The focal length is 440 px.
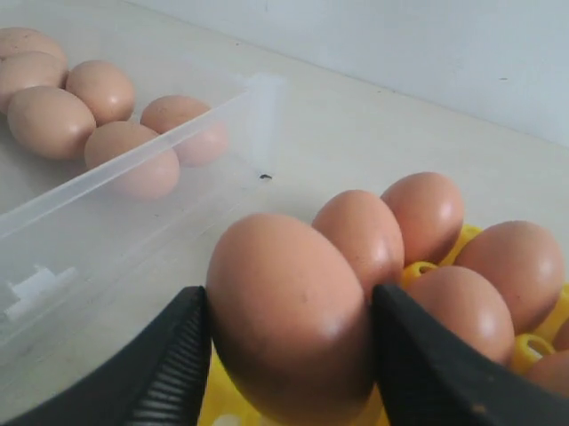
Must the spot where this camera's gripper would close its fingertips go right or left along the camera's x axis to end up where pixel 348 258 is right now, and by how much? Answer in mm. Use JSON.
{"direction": "right", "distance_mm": 25}

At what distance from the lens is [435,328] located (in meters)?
0.090

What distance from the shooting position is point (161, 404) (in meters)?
0.079

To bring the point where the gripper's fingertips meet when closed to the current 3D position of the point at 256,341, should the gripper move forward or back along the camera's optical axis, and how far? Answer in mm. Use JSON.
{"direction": "back", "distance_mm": 21}

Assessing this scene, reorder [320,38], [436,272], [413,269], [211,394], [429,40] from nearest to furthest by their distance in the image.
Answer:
1. [211,394]
2. [436,272]
3. [413,269]
4. [429,40]
5. [320,38]

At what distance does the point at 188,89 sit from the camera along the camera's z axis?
30.1 centimetres

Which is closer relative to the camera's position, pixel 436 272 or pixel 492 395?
pixel 492 395

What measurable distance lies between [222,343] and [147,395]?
3.6 centimetres

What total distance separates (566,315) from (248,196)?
185mm

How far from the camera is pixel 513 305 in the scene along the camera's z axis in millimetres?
178

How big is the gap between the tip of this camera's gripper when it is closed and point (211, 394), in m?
0.041

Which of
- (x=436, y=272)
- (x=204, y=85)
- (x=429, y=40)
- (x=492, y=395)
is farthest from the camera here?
(x=429, y=40)

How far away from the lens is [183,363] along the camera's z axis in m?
0.094

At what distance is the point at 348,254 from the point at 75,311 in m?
0.130

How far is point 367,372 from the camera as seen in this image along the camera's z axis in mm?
104

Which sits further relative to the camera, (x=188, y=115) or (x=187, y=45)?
(x=187, y=45)

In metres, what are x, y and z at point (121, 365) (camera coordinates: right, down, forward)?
(-0.029, 0.031, 0.080)

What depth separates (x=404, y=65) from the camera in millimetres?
437

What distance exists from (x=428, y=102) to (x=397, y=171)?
0.466 feet

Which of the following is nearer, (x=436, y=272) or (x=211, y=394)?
(x=211, y=394)

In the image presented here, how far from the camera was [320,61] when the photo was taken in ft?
1.559

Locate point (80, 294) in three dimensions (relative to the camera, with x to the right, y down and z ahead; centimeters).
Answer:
(-9.3, 4.5, 20.4)

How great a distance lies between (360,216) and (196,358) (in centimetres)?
9.8

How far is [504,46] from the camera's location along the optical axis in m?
0.390

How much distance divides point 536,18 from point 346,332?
14.92 inches

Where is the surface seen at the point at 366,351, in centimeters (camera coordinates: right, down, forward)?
(2.0, 3.7, 10.4)

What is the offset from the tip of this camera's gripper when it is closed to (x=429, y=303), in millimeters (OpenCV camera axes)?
(51, 5, 36)
